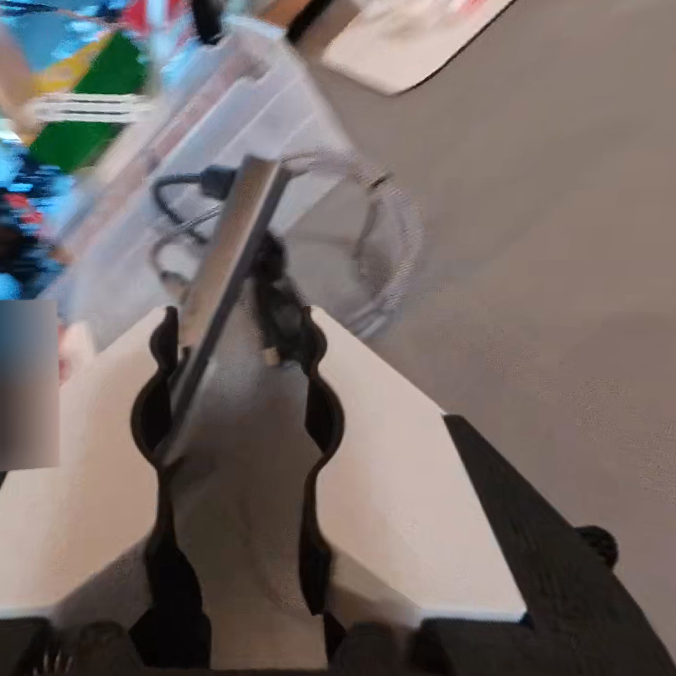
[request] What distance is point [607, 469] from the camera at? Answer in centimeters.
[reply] roughly 18 cm
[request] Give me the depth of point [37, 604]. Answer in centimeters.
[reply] roughly 6 cm
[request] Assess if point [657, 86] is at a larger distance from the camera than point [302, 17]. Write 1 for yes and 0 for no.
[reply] 0
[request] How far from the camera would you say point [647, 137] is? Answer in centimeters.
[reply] roughly 25 cm
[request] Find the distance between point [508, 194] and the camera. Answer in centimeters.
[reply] roughly 27 cm
